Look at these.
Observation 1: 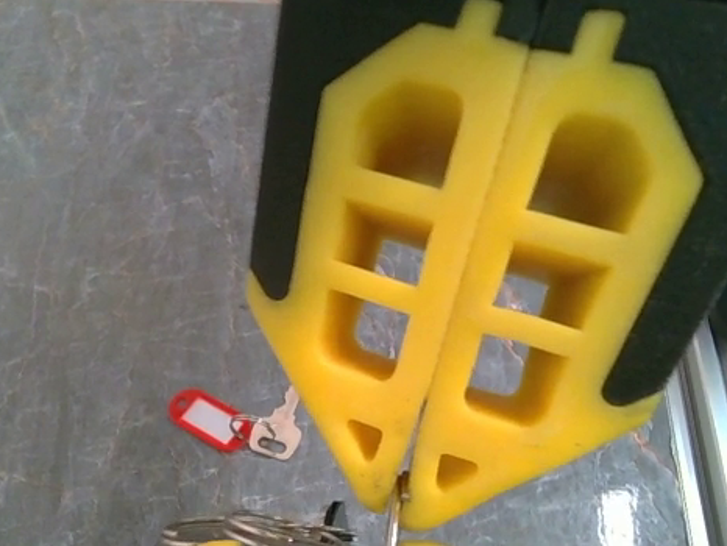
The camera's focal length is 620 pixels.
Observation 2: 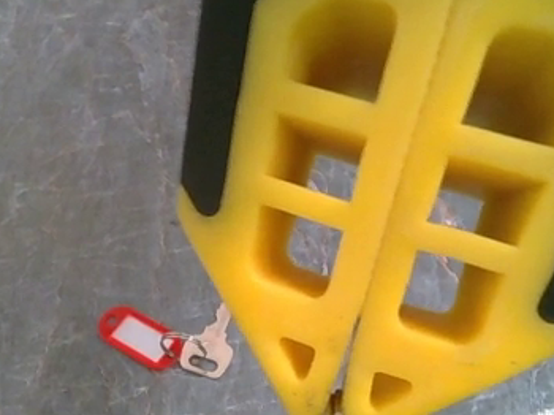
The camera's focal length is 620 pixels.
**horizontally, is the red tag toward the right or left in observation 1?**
left

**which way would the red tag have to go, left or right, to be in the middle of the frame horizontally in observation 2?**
right

